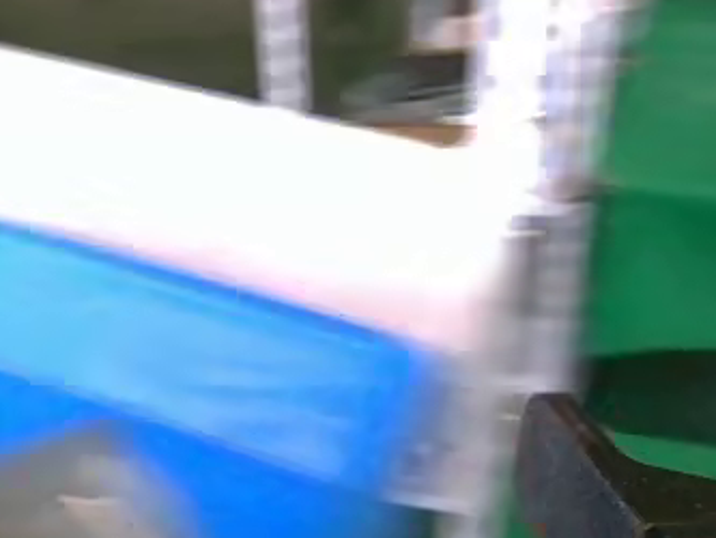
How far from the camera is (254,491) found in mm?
403

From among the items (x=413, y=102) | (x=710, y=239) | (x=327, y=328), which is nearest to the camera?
(x=327, y=328)

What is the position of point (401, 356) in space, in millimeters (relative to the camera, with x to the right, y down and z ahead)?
(15, 34, 371)

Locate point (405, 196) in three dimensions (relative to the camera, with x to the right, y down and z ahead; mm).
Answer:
(26, -43, 607)

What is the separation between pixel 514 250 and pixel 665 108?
110.5cm

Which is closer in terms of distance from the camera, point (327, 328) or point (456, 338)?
point (327, 328)

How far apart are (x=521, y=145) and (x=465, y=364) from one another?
0.212 m

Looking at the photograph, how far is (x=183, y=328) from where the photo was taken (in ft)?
1.338

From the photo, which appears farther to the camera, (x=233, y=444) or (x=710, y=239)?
(x=710, y=239)

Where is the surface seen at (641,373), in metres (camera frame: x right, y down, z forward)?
(0.393, 0.154, 1.441)

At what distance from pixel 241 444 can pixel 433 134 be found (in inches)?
52.83

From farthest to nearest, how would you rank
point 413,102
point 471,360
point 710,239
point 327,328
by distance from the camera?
1. point 413,102
2. point 710,239
3. point 471,360
4. point 327,328

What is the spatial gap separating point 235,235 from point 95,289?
0.170 metres

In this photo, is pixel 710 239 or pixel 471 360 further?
pixel 710 239

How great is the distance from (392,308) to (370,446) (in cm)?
19.6

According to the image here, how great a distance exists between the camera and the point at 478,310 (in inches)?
20.03

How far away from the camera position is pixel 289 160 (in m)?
0.636

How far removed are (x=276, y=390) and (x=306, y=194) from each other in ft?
0.753

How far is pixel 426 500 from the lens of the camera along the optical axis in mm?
385

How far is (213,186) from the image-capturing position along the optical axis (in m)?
0.615

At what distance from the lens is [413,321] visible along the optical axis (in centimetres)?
51.1

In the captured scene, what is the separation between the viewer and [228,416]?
1.375 feet

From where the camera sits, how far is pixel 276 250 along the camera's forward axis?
22.37 inches
